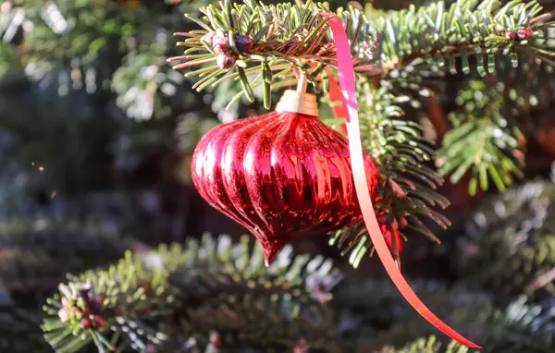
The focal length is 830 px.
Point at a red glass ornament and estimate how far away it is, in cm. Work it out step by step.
Location: (280, 176)
Edges: (193, 158), (373, 193)
Apparent size = √((373 − 193)² + (193 − 158)²) = 183 px
Real size ≈ 7.3 cm
Distance = focal length × real size ÷ apparent size = 830 × 7.3 ÷ 183 = 33.1 cm
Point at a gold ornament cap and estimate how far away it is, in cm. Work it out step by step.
Location: (298, 103)
Edges: (277, 103), (317, 105)
Apparent size = √((317 − 277)² + (105 − 103)²) = 40 px
Real size ≈ 1.7 cm
Distance = focal length × real size ÷ apparent size = 830 × 1.7 ÷ 40 = 35.3 cm
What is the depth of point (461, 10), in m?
0.371
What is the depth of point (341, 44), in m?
0.318
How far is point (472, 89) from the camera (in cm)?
45.4
